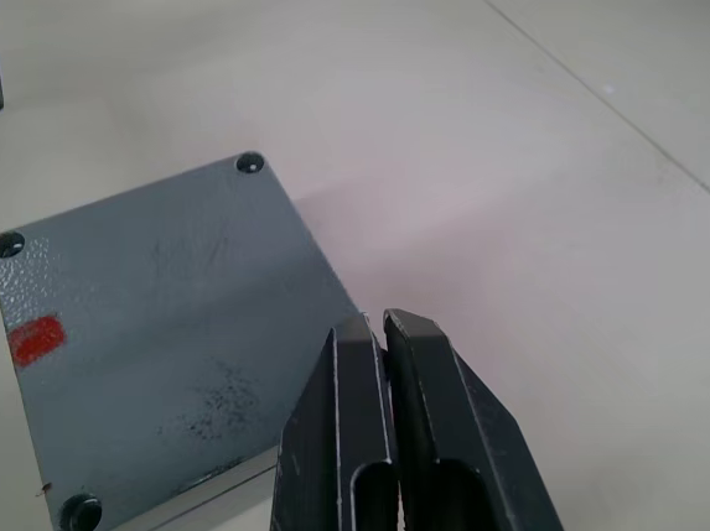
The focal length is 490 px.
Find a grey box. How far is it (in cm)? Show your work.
Position in the image: (171, 306)
Edges: (25, 410), (351, 303)
Span in the image = √((351 − 25)² + (410 − 303)²) = 343 px
Actual span ≈ 7.4 cm
Distance = focal length × actual span ÷ span in the image = 490 × 7.4 ÷ 343 = 10.6 cm
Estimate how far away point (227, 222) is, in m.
0.12
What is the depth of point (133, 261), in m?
0.11
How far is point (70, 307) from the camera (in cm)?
10.9
